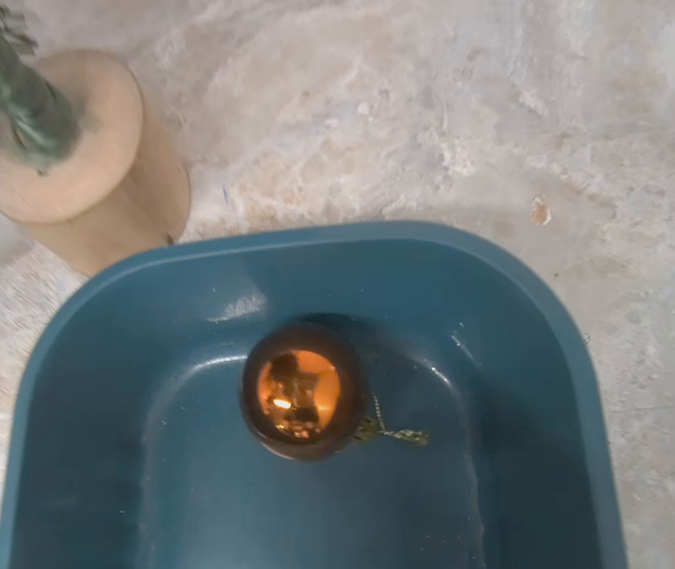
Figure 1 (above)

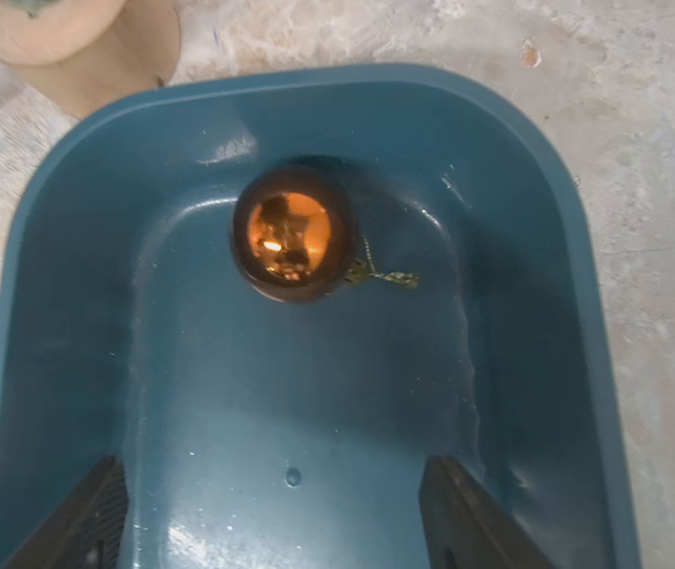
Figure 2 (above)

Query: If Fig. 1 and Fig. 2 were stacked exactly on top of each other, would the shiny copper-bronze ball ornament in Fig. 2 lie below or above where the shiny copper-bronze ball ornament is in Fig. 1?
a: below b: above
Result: b
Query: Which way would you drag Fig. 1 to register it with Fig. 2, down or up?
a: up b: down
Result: a
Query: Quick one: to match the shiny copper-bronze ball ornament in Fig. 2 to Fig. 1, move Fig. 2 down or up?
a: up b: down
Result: b
